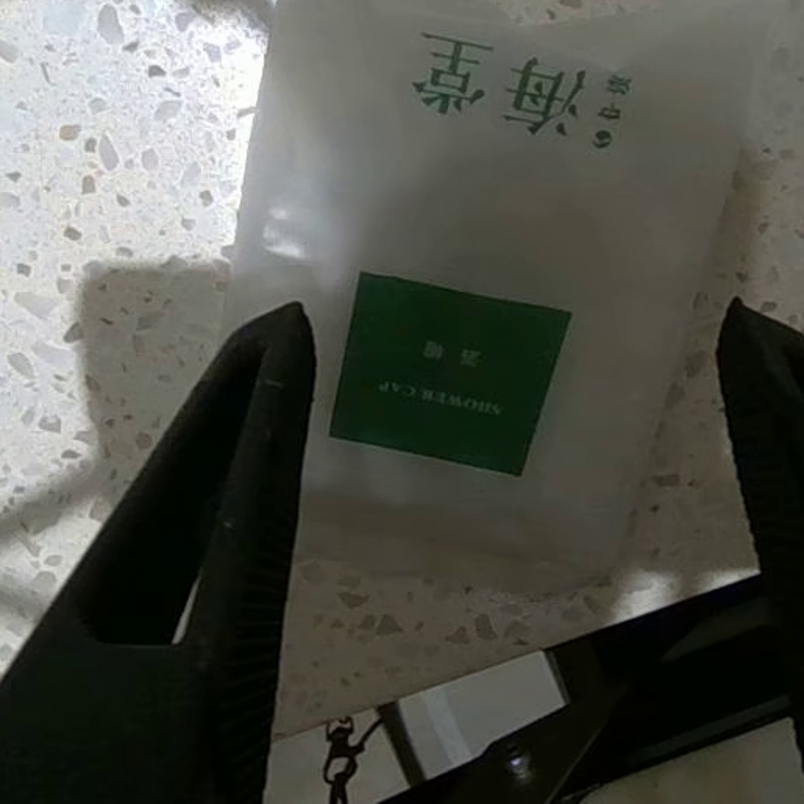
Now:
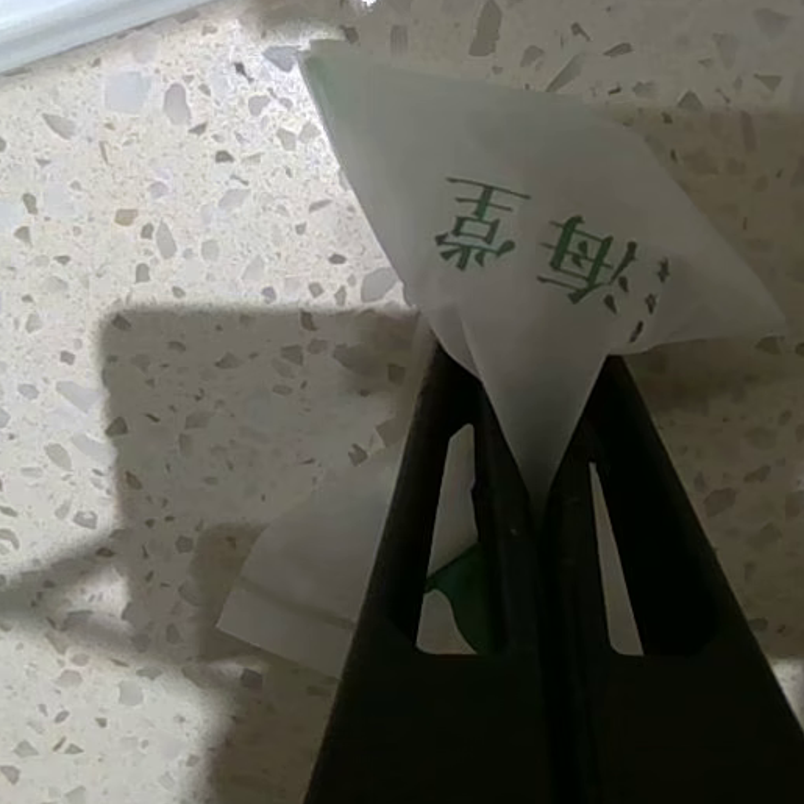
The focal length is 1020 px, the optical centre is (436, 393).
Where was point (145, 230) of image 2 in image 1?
[89, 144]
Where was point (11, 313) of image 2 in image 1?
out of view
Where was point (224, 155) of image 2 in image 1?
[156, 69]
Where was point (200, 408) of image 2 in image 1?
[150, 309]
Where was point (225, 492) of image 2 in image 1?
[179, 388]
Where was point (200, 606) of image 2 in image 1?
hidden
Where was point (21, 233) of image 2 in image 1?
out of view
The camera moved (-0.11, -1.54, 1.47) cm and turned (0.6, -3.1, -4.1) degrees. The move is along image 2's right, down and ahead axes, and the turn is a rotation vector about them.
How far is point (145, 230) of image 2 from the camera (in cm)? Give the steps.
In image 1: (89, 144)
Lens distortion: small
Corrected for the turn = (89, 144) rotated by (-0.6, 3.1, 4.1) degrees = (168, 137)
Shift in y = 137 - 230 = -93 px
Pixels from centre = 137 - 393 = -256 px
Depth = (focal length × move down - pixels from centre × move ahead) / shift = (1020 × (-1.54) - (-256) × 1.47) / (-93) = (-1570.8 - (-376.32)) / (-93) = -1194.48 / (-93) = 12.8 cm
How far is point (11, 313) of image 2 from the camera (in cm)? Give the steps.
In image 1: out of view, so can't triangulate
Estimated depth ≈ 13.1 cm
